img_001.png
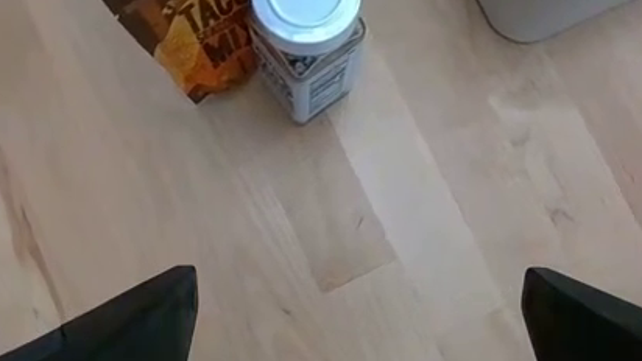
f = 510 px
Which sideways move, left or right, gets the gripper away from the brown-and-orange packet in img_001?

Right.

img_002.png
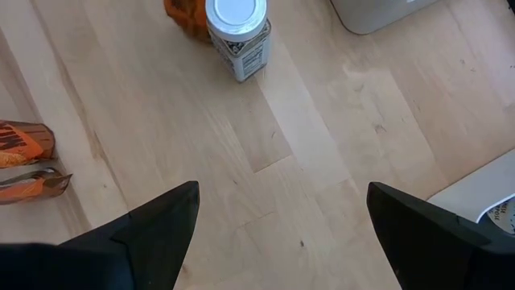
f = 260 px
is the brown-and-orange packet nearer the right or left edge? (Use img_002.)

Left.

